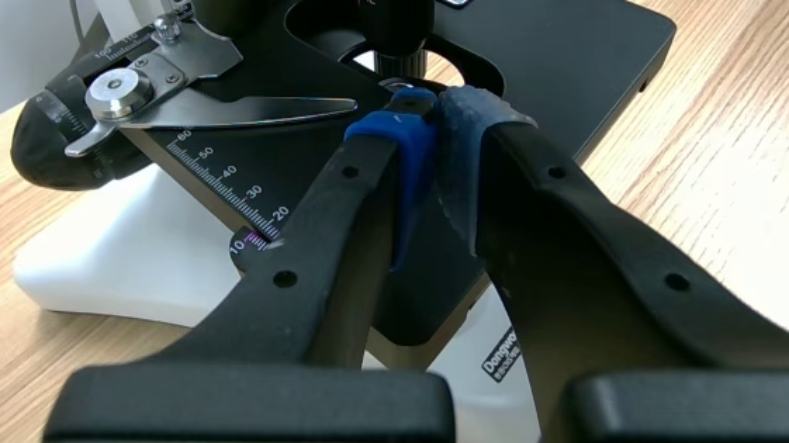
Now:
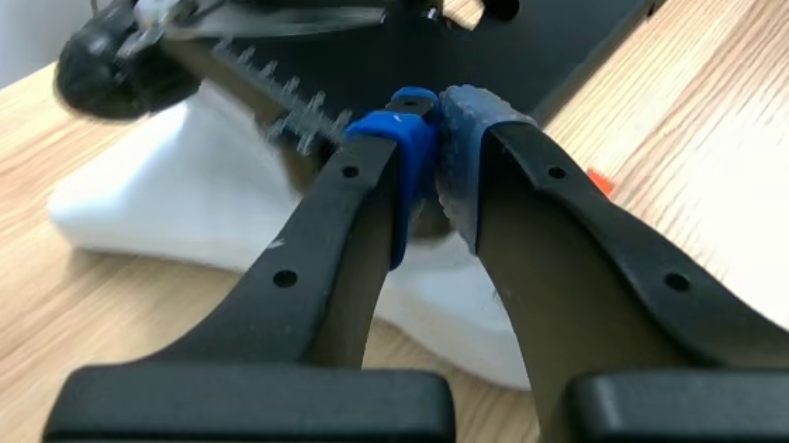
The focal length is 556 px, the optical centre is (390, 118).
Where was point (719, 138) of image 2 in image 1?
[713, 175]
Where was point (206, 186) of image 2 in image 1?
[179, 247]
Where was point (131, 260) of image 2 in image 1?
[104, 319]
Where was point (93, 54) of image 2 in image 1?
[52, 121]
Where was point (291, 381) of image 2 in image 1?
on the gripper
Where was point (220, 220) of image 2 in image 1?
[195, 283]
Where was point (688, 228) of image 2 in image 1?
hidden
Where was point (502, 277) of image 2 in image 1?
on the gripper
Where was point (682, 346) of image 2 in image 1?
on the gripper
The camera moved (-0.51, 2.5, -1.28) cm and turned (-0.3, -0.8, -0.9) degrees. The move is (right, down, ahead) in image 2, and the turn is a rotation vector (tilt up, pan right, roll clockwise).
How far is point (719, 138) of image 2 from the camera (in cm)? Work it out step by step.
Same point in image 1: (713, 175)
Lens distortion: small
Corrected for the turn = (713, 175) rotated by (0.3, 0.8, 0.9) degrees = (722, 178)
Shift in y = 178 − 138 = 40 px
Pixels from centre = 178 − 118 = 60 px
Depth = (focal length × move down − pixels from centre × move ahead) ÷ shift = (556 × 2.5 − 60 × (-1.28)) ÷ 40 = (1390 − (-76.8)) ÷ 40 = 1466.8 ÷ 40 = 36.7 cm
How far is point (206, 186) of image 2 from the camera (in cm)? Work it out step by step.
Same point in image 1: (179, 247)
Lens distortion: small
Corrected for the turn = (179, 247) rotated by (0.3, 0.8, 0.9) degrees = (186, 240)
Shift in y = 240 − 186 = 54 px
Pixels from centre = 240 − 118 = 122 px
Depth = (focal length × move down − pixels from centre × move ahead) ÷ shift = (556 × 2.5 − 122 × (-1.28)) ÷ 54 = (1390 − (-156.16)) ÷ 54 = 1546.16 ÷ 54 = 28.6 cm
